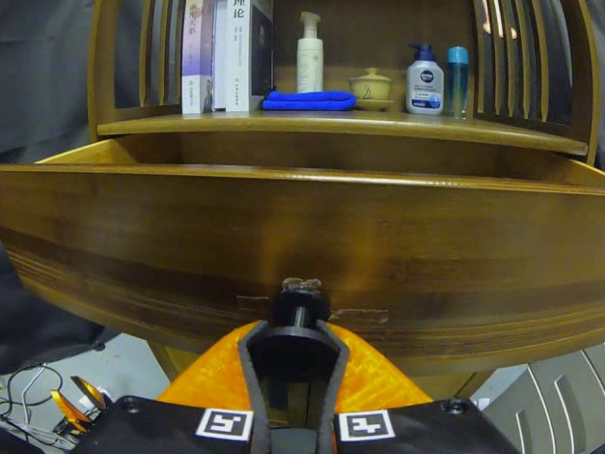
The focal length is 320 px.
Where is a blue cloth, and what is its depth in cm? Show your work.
Location: (329, 99)
Endpoints: (263, 100), (355, 100)
Apparent span = 355 − 263 = 92 px
Physical span ≈ 13.1 cm
Distance from the camera = focal length × physical span ÷ apparent span = 320 × 13.1 ÷ 92 = 45.6 cm
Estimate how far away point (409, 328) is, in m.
0.146
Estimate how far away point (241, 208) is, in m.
0.132
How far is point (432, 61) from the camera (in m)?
0.434
